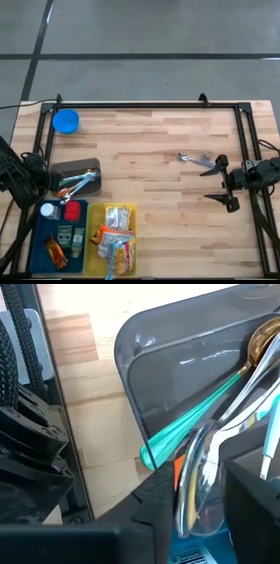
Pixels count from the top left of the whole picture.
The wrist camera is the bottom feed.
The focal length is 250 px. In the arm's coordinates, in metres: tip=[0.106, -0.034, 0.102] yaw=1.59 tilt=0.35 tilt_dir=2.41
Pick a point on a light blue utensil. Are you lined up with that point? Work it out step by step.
Light blue utensil: at (278, 417)
Where the gripper would land: (165, 444)
Offset right in the image ≈ 0.080 m
Offset up in the image ≈ 0.017 m
Image right, in the arm's axes = (cos(yaw), sin(yaw)) = (cos(1.59), sin(1.59)) = (-0.019, 1.000)
Image up, in the arm's axes = (-sin(yaw), cos(yaw)) = (-1.000, -0.019)
Move = offset right × image right + offset up × image up = 0.080 × (-0.019, 1.000) + 0.017 × (-1.000, -0.019) = (-0.019, 0.080) m
Target = tip + move = (0.106, -0.034) + (-0.019, 0.080) = (0.087, 0.046) m
Length of the move = √((-0.019)² + 0.080²) = 0.082 m
Lined up (within 0.02 m)? 0.082 ≥ 0.02, so no
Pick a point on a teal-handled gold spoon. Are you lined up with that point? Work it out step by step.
Teal-handled gold spoon: at (193, 418)
Where the gripper would land: (165, 444)
Offset right in the image ≈ 0.023 m
Offset up in the image ≈ 0.018 m
Image right, in the arm's axes = (cos(yaw), sin(yaw)) = (cos(1.59), sin(1.59)) = (-0.019, 1.000)
Image up, in the arm's axes = (-sin(yaw), cos(yaw)) = (-1.000, -0.019)
Move = offset right × image right + offset up × image up = 0.023 × (-0.019, 1.000) + 0.018 × (-1.000, -0.019) = (-0.018, 0.023) m
Target = tip + move = (0.106, -0.034) + (-0.018, 0.023) = (0.088, -0.011) m
Length of the move = √((-0.018)² + 0.023²) = 0.029 m
Lined up (within 0.02 m)? 0.029 ≥ 0.02, so no
